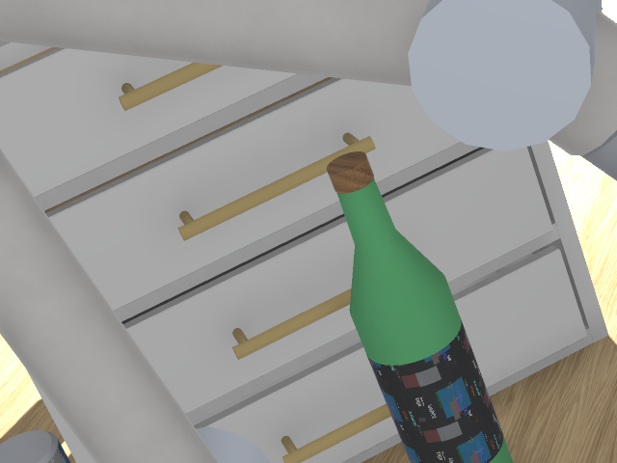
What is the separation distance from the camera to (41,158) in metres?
1.00

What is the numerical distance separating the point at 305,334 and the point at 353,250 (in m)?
0.08

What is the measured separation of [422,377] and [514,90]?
0.36 m

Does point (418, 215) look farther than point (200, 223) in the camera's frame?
Yes

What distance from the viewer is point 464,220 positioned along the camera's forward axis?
1.13 m

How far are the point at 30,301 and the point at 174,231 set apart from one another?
0.550 feet

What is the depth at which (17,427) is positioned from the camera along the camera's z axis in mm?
1458

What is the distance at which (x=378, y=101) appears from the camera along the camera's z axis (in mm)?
1069

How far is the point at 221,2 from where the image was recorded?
750 millimetres

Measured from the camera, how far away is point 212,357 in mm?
1098

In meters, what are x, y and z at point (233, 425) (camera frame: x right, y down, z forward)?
(-0.061, 0.158, 1.125)

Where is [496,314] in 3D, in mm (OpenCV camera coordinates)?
(158, 70, 1165)

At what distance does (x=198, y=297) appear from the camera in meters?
1.08

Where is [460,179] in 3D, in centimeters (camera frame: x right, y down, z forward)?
(12.2, -4.1, 111.3)

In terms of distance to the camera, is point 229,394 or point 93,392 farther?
point 229,394

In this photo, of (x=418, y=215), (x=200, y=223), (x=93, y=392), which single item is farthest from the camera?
(x=418, y=215)

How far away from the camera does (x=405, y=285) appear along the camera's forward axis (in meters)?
0.99

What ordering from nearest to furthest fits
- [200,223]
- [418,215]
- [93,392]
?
[93,392]
[200,223]
[418,215]

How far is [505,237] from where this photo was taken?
45.02 inches

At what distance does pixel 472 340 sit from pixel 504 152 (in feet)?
0.54

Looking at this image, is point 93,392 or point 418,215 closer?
point 93,392

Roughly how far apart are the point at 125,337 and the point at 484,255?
0.33 meters

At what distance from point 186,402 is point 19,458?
17.3cm
